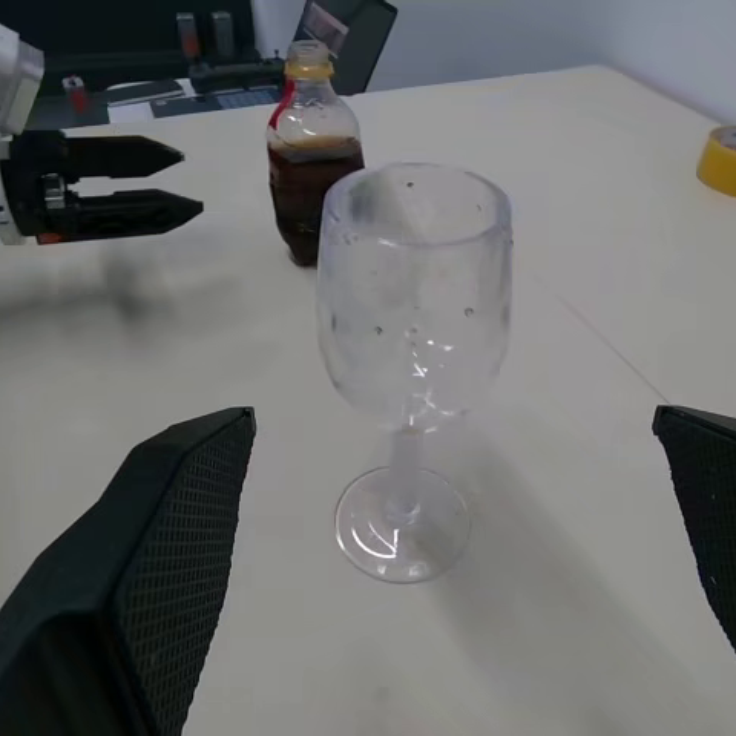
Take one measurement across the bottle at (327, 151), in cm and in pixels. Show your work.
Actual size ≈ 6.6 cm
Opposite edges: (269, 156), (361, 149)
Apparent size = √((361 − 269)² + (156 − 149)²) = 92 px
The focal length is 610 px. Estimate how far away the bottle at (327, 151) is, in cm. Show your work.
Depth = focal length × actual size ÷ apparent size = 610 × 6.6 ÷ 92 = 43.8 cm
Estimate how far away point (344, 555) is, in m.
0.28
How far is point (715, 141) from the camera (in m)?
0.58
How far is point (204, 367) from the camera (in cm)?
37.9
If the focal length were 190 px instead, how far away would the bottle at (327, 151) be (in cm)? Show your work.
Depth = focal length × actual size ÷ apparent size = 190 × 6.6 ÷ 92 = 13.6 cm
